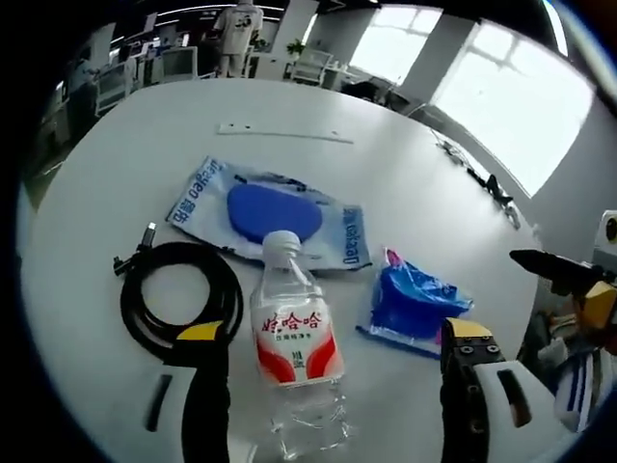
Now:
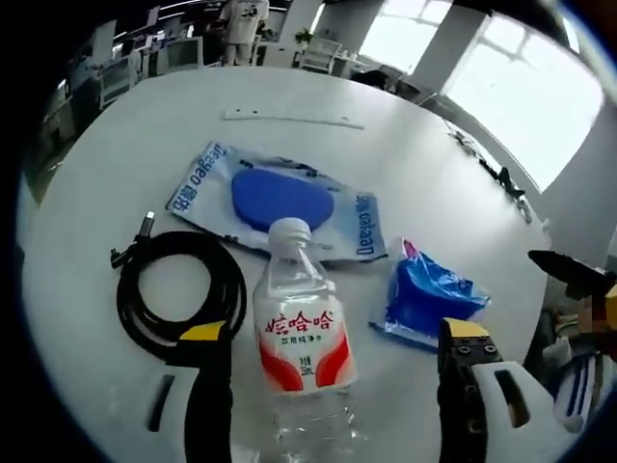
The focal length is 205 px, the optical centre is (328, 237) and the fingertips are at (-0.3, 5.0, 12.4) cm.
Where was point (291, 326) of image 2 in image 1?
[284, 325]
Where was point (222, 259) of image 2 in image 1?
[220, 269]
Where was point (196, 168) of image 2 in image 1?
[194, 182]
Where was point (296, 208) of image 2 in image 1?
[287, 221]
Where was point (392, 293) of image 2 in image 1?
[377, 299]
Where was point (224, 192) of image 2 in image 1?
[220, 205]
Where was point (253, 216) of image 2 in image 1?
[248, 229]
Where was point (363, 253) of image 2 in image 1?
[349, 262]
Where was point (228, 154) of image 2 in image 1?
[224, 170]
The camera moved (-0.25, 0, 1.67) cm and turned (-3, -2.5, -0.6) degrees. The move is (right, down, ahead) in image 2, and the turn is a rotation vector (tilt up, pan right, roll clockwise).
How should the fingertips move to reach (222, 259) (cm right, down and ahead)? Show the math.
In image 1: (220, 269)
Lens distortion: too large to triangulate
Depth by eye ≈ 14.7 cm
Right of the camera ≈ -8.5 cm
Down from the camera ≈ 1.8 cm
From the fingertips = (right, down, depth) - fingertips = (-8.5, 1.8, 14.7) - (-0.3, 5.0, 12.4) = (-8.2, -3.2, 2.3) cm
If I closed now, would that point be between the fingertips? no
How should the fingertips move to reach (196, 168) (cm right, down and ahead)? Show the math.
In image 1: (194, 182)
Lens distortion: too large to triangulate
Depth by eye ≈ 16.9 cm
Right of the camera ≈ -13.6 cm
Down from the camera ≈ -7.2 cm
From the fingertips = (right, down, depth) - fingertips = (-13.6, -7.2, 16.9) - (-0.3, 5.0, 12.4) = (-13.3, -12.2, 4.5) cm
If I closed now, would that point be between the fingertips? no
